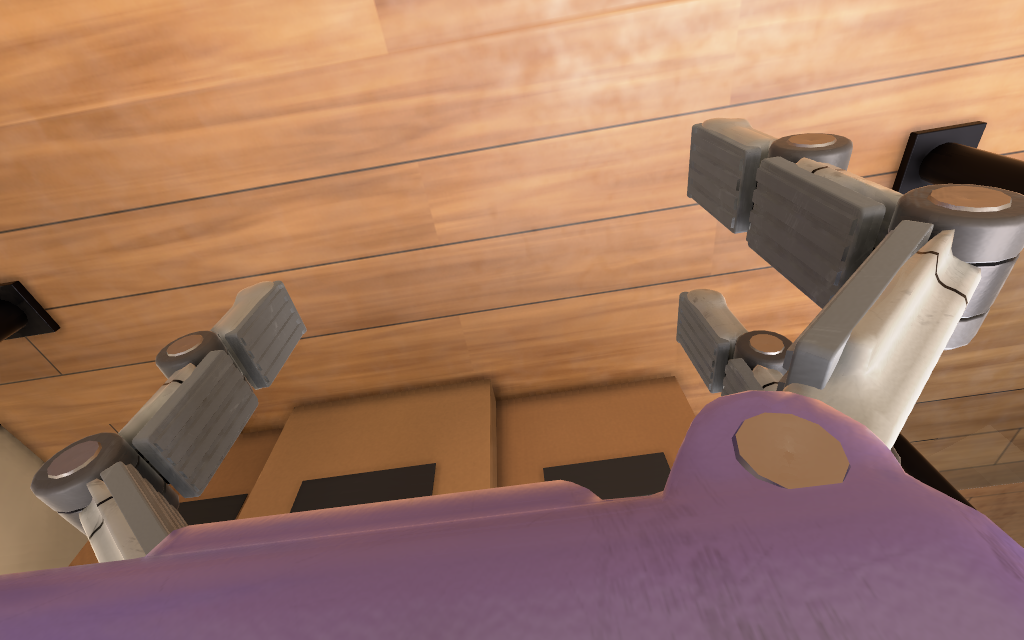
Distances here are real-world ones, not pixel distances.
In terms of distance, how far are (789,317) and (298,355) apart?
0.95 meters

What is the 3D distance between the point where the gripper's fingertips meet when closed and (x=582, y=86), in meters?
0.58

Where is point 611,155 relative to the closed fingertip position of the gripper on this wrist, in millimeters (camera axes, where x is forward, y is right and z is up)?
(527, 160, 235)

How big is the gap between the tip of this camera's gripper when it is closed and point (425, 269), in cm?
64.2

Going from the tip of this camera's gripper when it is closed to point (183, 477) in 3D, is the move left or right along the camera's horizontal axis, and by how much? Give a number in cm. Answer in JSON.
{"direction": "left", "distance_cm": 6.3}

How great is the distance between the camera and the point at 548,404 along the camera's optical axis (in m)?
0.92

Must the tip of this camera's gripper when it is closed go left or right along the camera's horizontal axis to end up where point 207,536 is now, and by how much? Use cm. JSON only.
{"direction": "left", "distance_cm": 2.0}

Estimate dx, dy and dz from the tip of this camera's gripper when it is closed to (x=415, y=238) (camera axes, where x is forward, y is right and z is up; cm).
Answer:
(59.0, -15.1, 12.0)

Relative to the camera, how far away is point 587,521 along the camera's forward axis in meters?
0.03

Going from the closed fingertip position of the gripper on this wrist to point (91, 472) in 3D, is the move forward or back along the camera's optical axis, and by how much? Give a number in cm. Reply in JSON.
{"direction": "back", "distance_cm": 6.3}

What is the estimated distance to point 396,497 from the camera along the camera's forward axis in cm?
70.7

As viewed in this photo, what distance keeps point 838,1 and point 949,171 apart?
295mm

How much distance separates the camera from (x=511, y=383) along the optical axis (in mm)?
924

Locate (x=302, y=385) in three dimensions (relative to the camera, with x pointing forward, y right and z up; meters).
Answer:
(0.905, -0.426, -0.133)

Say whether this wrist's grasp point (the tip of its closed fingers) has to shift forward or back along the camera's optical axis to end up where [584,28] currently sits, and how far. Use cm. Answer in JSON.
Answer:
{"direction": "forward", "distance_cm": 43.5}

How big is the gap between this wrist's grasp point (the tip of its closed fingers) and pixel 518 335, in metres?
0.71

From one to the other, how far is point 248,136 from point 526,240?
0.44 m

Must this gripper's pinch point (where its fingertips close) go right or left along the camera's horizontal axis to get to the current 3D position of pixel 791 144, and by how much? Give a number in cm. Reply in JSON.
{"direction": "right", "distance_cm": 6.7}

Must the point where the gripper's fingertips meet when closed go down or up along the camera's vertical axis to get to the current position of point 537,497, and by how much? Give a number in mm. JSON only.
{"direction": "down", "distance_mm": 31}

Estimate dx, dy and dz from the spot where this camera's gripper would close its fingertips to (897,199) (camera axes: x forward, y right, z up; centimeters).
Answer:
(-7.6, 7.0, 0.5)
